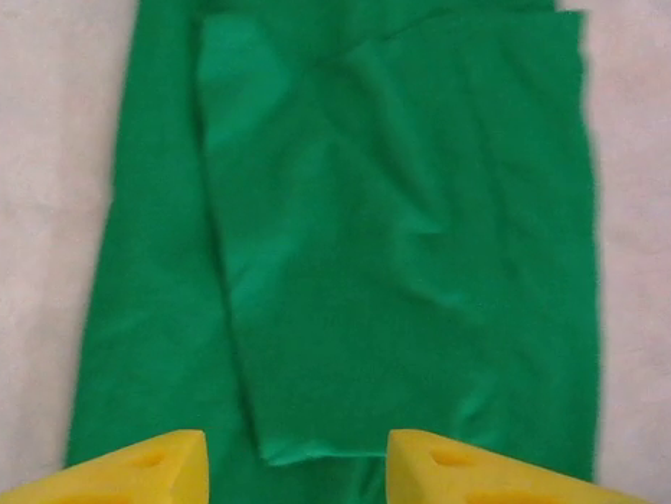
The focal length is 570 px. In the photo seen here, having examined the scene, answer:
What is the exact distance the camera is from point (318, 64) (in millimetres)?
240

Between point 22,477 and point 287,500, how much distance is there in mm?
91

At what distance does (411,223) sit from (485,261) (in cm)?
4.5

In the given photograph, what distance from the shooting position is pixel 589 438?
28.8 cm

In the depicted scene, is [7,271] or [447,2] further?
[447,2]

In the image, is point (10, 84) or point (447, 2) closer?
point (10, 84)

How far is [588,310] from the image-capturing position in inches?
11.83

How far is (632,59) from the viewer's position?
0.353m

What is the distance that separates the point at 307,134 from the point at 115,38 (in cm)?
8.2

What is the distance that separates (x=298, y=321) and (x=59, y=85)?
0.404 ft

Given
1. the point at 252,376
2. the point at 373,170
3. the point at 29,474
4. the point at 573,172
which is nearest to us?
the point at 29,474

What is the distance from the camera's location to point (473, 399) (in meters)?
0.255

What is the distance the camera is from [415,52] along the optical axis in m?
0.265

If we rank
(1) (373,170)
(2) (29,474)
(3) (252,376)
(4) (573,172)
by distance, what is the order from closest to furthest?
(2) (29,474) → (3) (252,376) → (1) (373,170) → (4) (573,172)

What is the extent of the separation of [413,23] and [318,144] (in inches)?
3.24

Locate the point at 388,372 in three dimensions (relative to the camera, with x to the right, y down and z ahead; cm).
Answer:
(2.1, 5.0, 23.7)

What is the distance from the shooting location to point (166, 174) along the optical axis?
20.1 cm

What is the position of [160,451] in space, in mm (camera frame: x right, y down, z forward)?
(-25, 29, 79)

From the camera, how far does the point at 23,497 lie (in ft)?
0.217

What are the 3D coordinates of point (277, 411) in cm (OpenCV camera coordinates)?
(-2.2, 5.9, 21.0)

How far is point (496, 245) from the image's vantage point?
0.276 meters

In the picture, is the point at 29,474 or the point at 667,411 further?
the point at 667,411

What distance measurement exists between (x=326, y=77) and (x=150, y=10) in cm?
7.6
